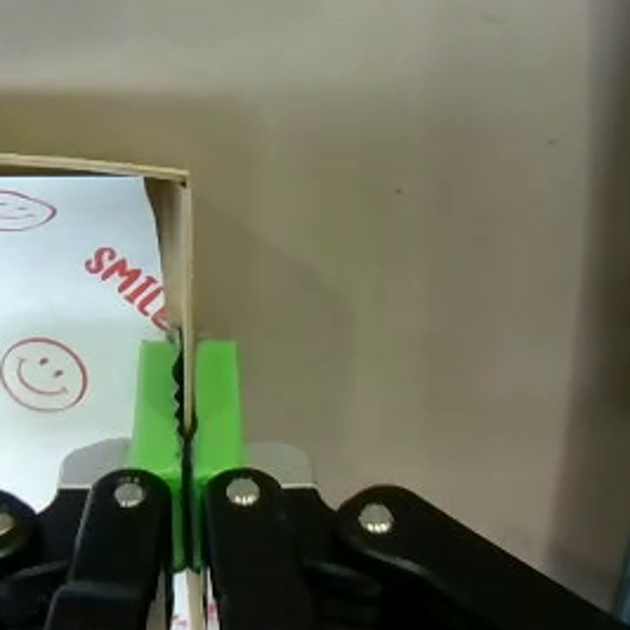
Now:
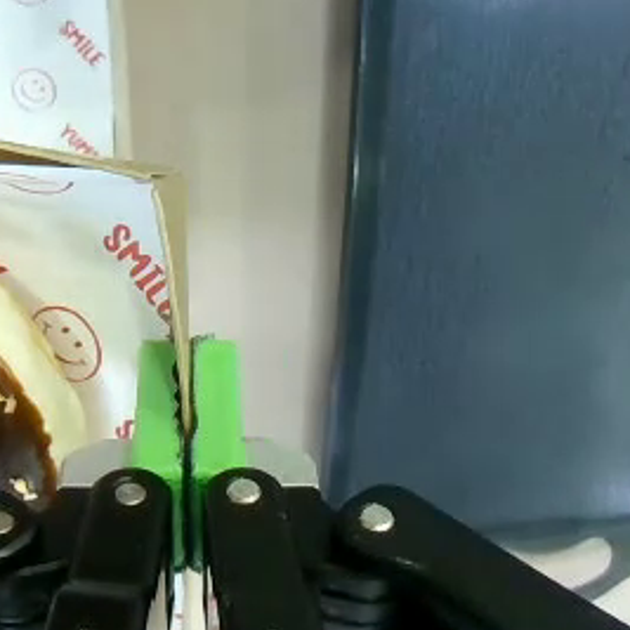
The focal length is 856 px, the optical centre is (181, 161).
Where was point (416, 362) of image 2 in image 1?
out of view
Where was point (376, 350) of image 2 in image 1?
out of view
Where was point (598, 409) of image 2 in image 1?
out of view
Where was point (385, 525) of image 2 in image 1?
on the gripper
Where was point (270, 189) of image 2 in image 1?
out of view
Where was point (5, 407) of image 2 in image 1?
out of view
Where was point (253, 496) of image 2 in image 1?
on the gripper
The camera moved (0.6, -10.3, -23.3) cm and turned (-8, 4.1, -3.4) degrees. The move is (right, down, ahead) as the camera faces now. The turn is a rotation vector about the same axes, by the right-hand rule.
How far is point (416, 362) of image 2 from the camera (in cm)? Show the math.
In image 1: out of view, so can't triangulate
Depth by eye ≈ 37.6 cm
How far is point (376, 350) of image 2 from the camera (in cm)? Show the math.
In image 1: out of view, so can't triangulate
Depth by eye ≈ 37.4 cm
